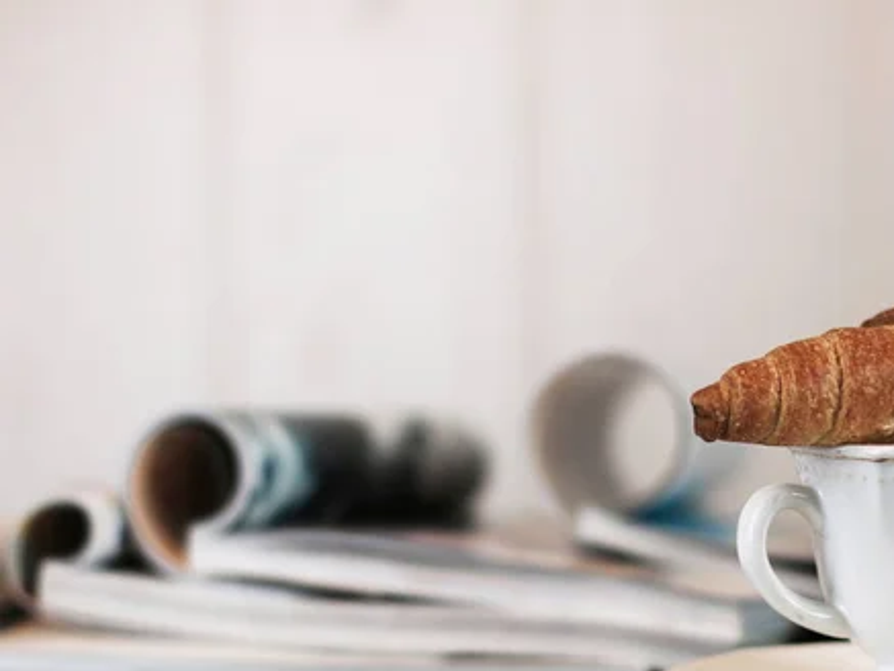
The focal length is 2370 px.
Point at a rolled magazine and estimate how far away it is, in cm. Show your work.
Pixel: (289, 477)
Opposite edges: (125, 489), (481, 465)
Apparent size = √((481 − 125)² + (489 − 465)²) = 357 px
True size ≈ 15.8 cm
Depth = focal length × true size / apparent size = 2370 × 15.8 / 357 = 104.9 cm
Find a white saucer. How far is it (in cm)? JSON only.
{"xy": [845, 663], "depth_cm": 78.4}
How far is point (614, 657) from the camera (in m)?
0.862
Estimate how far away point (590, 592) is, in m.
0.877
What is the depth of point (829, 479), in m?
0.704
